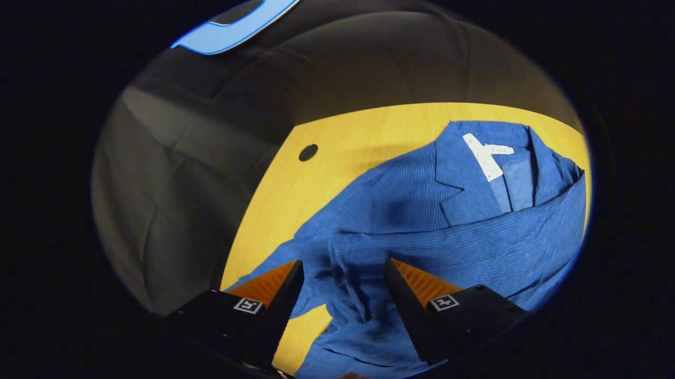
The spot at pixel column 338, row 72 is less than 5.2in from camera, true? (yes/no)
no

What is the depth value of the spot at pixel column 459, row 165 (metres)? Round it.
~0.19m

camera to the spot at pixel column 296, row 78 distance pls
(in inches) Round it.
~11in

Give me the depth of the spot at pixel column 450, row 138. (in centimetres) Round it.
~21cm

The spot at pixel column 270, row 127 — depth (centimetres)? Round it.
~50cm

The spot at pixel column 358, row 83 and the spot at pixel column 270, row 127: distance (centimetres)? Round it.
~35cm

